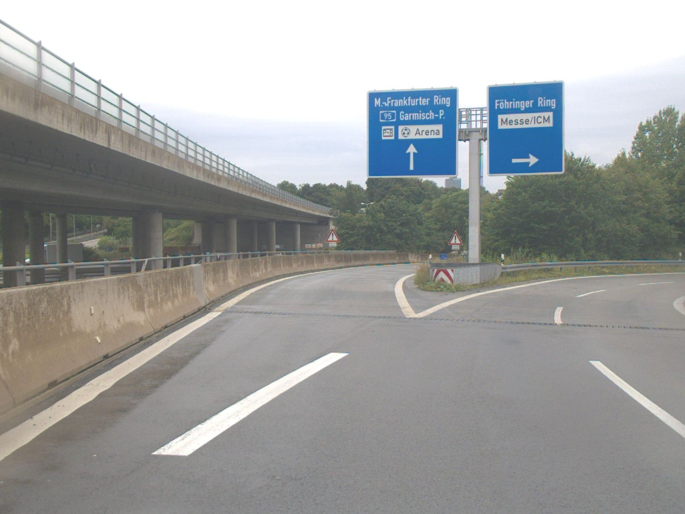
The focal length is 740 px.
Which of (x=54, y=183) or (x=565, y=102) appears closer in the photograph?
(x=54, y=183)

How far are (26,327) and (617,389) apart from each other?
6531mm

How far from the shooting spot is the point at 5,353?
687 centimetres

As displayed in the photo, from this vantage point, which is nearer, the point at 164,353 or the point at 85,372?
the point at 85,372

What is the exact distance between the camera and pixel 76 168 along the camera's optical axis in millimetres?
28693

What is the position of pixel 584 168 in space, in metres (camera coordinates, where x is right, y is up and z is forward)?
(16.61, 5.79, 51.26)

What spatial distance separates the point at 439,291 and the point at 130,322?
64.6 feet

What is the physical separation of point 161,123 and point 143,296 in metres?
18.4

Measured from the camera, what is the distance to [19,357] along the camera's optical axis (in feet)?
23.7

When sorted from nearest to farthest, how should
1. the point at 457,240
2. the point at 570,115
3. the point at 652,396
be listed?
the point at 652,396
the point at 570,115
the point at 457,240

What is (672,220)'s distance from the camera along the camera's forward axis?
195ft

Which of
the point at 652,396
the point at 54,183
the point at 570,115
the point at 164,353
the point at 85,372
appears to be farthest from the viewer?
the point at 570,115

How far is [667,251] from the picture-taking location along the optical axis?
57.6 m

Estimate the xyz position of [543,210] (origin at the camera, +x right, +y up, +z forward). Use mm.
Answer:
(13617, 3021, 50539)

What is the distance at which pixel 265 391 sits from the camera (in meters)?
8.22

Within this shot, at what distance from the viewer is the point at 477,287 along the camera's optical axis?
103 ft

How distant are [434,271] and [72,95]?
1602 cm

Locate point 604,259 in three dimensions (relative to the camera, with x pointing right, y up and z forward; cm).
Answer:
(1840, -15, 5248)

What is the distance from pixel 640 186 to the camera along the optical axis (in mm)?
57242

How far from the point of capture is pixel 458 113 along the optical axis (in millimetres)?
37943

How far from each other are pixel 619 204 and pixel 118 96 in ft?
137

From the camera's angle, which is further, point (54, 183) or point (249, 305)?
point (54, 183)

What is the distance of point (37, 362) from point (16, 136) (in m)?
13.6
